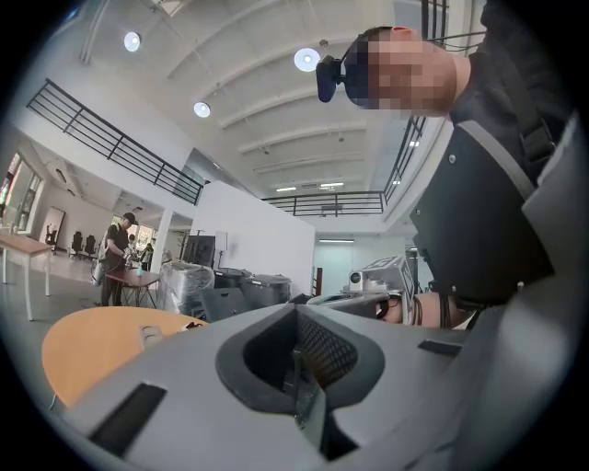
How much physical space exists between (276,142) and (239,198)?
3.962 meters

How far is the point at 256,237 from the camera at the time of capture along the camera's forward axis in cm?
369.8

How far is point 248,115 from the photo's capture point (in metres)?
4.860

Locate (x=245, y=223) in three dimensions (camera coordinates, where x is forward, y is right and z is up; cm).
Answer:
(397.2, -145.9, 25.5)

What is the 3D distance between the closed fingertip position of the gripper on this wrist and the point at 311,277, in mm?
3040

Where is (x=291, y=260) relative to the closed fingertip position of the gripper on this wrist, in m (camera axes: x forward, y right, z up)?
(3.099, -0.083, -0.634)

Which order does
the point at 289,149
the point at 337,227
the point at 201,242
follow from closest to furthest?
the point at 201,242 < the point at 337,227 < the point at 289,149

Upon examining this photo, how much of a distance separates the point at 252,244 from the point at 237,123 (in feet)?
19.803

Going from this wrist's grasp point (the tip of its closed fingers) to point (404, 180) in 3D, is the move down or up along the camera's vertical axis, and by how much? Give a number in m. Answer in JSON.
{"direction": "up", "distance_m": 1.135}

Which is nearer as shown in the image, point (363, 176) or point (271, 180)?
point (363, 176)

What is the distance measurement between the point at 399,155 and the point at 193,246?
6.544m

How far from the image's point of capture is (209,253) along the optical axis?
3.494 meters

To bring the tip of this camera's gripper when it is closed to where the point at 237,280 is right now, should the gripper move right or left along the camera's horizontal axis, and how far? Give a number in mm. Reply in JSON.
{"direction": "left", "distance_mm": 1102}

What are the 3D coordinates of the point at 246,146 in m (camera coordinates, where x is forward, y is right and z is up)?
(6.692, -2.648, 4.672)

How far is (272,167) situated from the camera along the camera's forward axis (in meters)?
7.931

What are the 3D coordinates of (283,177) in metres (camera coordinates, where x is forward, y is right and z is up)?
(8.860, -0.703, 3.646)

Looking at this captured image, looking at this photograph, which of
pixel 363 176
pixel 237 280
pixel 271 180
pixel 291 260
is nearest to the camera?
pixel 237 280

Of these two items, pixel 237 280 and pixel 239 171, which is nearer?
pixel 237 280

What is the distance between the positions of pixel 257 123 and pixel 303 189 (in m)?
5.061

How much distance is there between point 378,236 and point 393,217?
8.257 feet

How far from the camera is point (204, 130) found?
4.978 metres

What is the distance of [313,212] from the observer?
18.810ft

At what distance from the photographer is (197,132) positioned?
4.706 metres

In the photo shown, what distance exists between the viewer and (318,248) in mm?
6444

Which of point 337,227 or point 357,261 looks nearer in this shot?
point 337,227

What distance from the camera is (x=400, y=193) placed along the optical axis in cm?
269.9

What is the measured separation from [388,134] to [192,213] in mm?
8388
